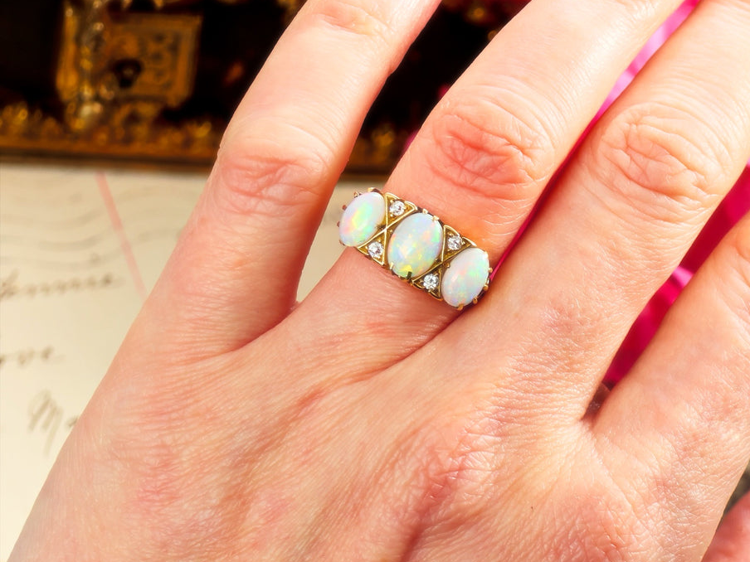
Operator: Is the white opal stone at (414, 244) more than 8 centimeters from where the picture was taken?
A. No B. Yes
Robot: B
Operator: distance from point (476, 8) to the white opal stone at (414, 244)?
A. 4.1 centimeters B. 2.1 centimeters C. 8.0 centimeters
Robot: C
Operator: How far does the camera sit from the opal and diamond ring at (416, 247)?
A. 78.4 centimeters B. 18.9 centimeters C. 38.5 centimeters
Robot: B
Operator: distance from point (586, 169) to the opal and diamond ring at (416, 247)?
A. 2.5 centimeters B. 4.3 centimeters
Robot: A
Operator: Please tell me the depth of point (101, 17) as seen from the camera.
A. 48.7 centimeters B. 24.8 centimeters
Robot: B
